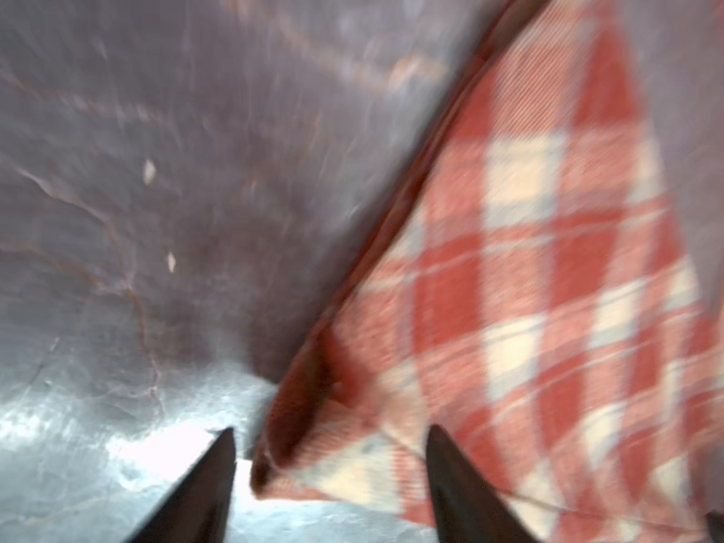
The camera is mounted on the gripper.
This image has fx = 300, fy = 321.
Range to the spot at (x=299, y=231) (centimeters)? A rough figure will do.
13 centimeters or so.
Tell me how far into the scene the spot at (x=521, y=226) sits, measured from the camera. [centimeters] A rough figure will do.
Depth: 17 centimeters.
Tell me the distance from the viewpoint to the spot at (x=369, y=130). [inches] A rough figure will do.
5 inches from the camera.
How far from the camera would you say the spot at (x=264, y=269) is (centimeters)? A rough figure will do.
Somewhere near 12 centimeters.
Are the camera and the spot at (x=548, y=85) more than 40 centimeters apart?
no
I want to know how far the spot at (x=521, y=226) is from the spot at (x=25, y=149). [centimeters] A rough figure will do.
It's about 21 centimeters.
